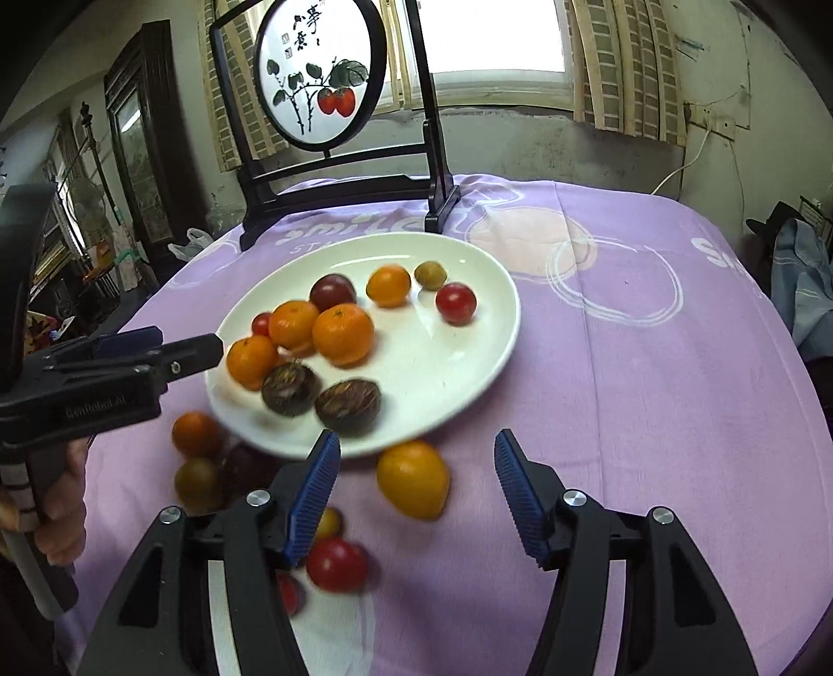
**For an observer way out past the small yellow fruit located at (412, 475) and the small red tomato located at (455, 299), facing the camera, which would be the background object, the small red tomato located at (455, 299) or the small yellow fruit located at (412, 475)?
A. the small yellow fruit
B. the small red tomato**
A.

**With pixel rows counted downward from the top edge, which has the larger row number, the small yellow fruit located at (412, 475) or the small red tomato located at (455, 299)?
A. the small yellow fruit
B. the small red tomato**
A.

